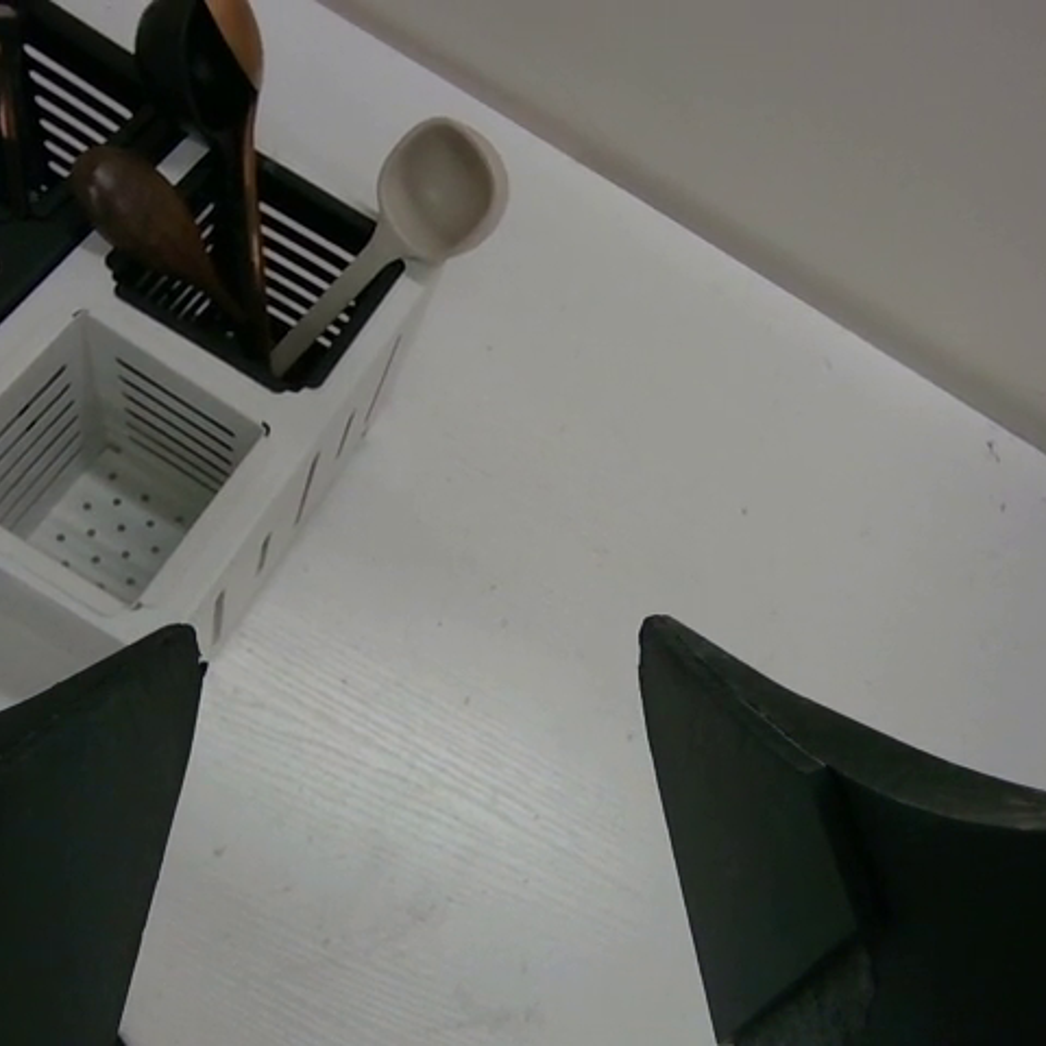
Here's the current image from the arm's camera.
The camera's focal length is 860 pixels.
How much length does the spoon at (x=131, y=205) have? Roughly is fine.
About 8 cm
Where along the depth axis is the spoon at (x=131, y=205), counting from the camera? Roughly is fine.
About 29 cm
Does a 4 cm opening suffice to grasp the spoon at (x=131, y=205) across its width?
Yes
